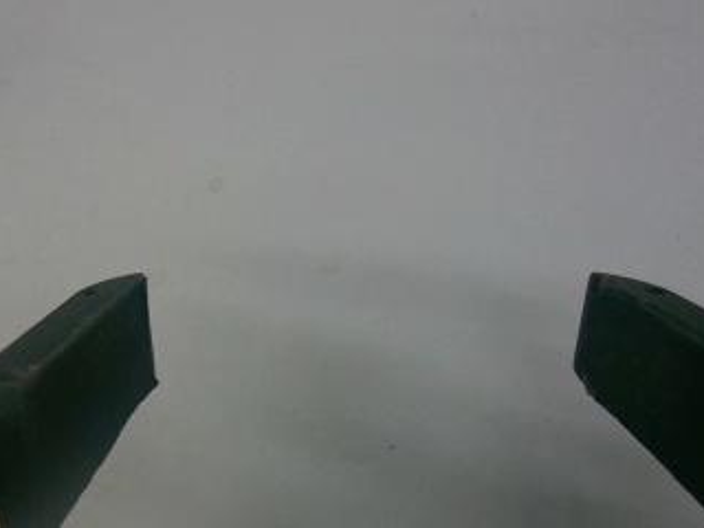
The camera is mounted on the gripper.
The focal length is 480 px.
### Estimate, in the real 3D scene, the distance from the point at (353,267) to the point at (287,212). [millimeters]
Estimated: 33 mm.

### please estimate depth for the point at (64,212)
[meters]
Its depth is about 0.18 m.

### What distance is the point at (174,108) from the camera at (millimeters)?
Maybe 204 mm.

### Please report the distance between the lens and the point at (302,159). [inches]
7 in or so.

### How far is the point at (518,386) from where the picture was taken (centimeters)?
It's 13 cm away.

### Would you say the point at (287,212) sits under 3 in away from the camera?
no

